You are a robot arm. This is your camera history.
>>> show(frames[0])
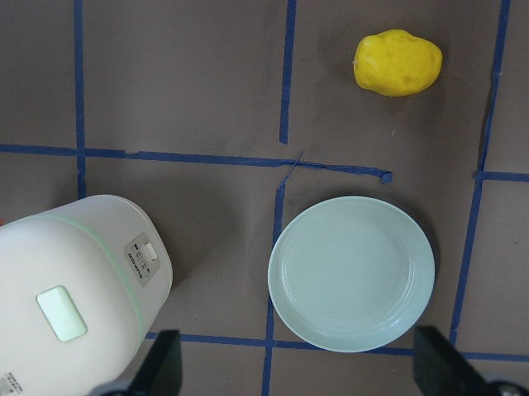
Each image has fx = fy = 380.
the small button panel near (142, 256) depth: 39cm
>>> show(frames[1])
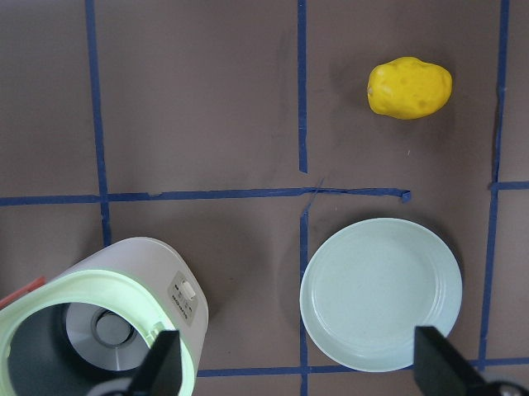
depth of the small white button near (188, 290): 41cm
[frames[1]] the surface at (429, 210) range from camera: 47cm
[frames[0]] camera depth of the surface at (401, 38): 38cm
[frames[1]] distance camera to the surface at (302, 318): 49cm
